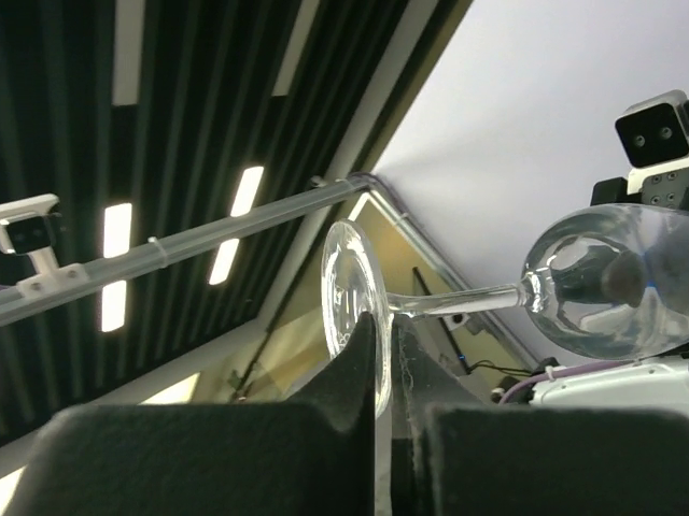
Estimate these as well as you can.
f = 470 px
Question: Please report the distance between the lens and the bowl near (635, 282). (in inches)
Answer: 6.6 in

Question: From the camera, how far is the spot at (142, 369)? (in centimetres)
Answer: 408.7 cm

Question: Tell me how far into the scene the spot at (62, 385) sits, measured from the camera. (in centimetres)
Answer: 349.8 cm

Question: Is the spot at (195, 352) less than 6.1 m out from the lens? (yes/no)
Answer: Yes

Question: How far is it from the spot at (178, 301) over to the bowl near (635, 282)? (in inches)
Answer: 144.9 in

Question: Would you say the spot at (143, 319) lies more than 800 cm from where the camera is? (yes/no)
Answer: No

